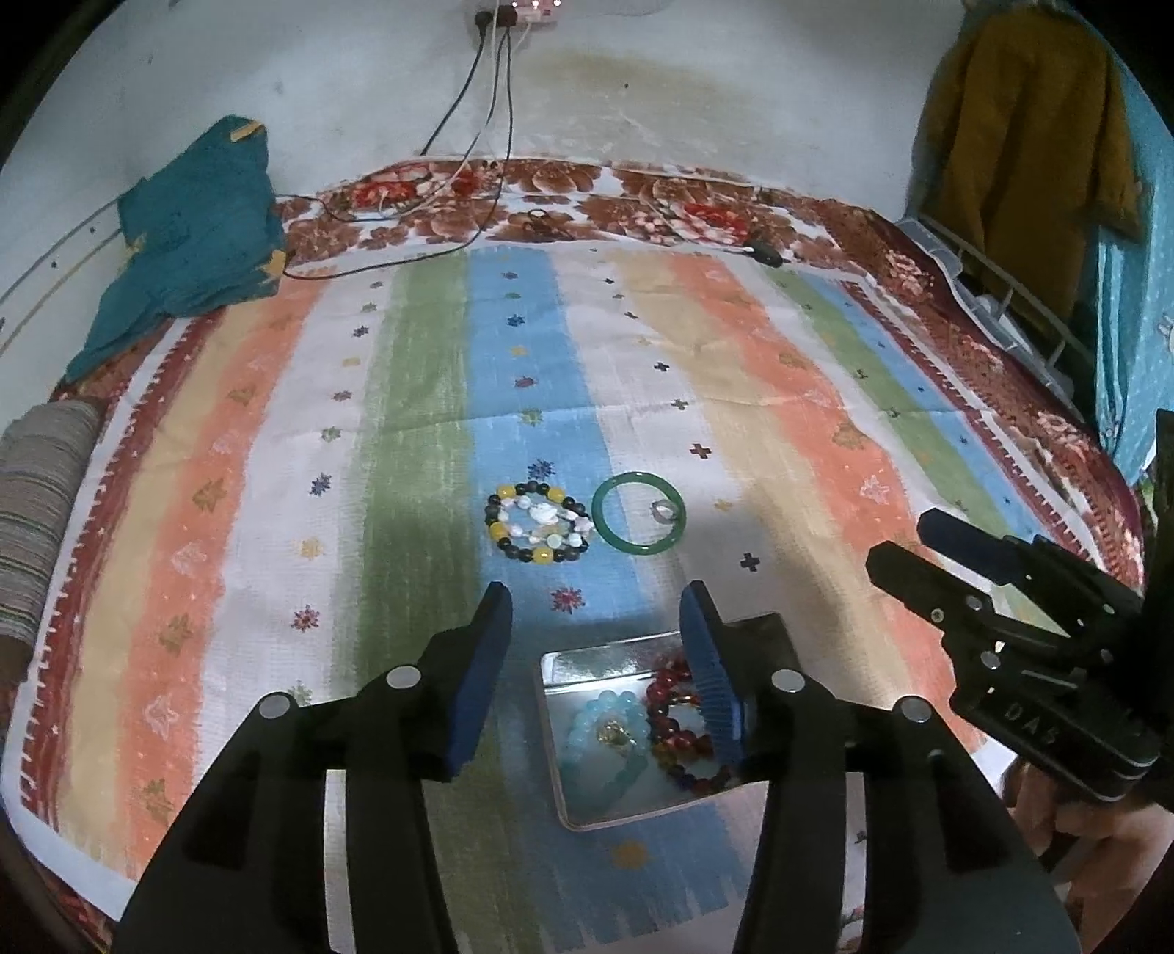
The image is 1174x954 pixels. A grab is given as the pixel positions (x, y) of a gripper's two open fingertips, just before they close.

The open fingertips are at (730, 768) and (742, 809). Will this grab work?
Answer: No

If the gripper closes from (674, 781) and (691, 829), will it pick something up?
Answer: Yes

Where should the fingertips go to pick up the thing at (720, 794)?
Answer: [[667, 789], [677, 828]]

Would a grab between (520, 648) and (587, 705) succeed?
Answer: Yes

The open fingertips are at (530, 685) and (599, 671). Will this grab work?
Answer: No

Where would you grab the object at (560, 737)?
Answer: [[524, 680], [678, 654]]

